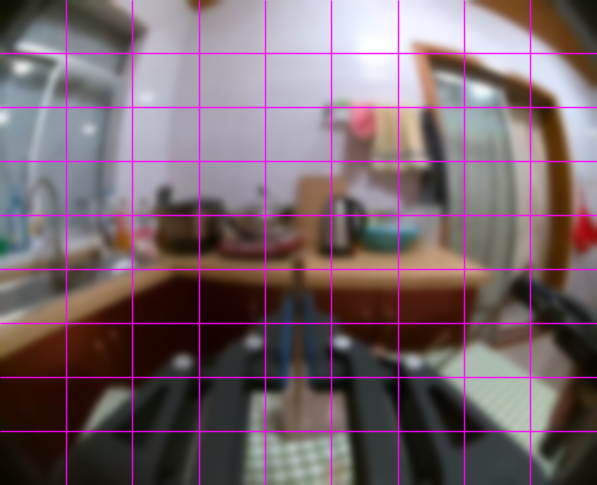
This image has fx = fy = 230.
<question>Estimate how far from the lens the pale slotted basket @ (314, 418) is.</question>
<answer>roughly 27.9 cm</answer>
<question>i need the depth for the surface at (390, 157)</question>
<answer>roughly 104.4 cm</answer>
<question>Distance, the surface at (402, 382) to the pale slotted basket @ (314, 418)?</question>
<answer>roughly 32.0 cm</answer>
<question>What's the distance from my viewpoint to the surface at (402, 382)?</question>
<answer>roughly 5.7 cm</answer>
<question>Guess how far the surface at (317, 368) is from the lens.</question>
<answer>roughly 6.7 cm</answer>
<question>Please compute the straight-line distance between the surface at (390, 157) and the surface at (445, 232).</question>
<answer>roughly 50.2 cm</answer>
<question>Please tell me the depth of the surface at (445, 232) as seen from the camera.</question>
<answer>roughly 106.6 cm</answer>
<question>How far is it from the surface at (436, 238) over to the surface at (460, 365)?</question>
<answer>roughly 62.0 cm</answer>
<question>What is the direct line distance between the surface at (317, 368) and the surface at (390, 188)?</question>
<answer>roughly 121.3 cm</answer>
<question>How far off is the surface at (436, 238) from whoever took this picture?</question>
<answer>roughly 90.5 cm</answer>
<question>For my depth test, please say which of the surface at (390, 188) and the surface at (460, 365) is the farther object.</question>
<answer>the surface at (390, 188)</answer>
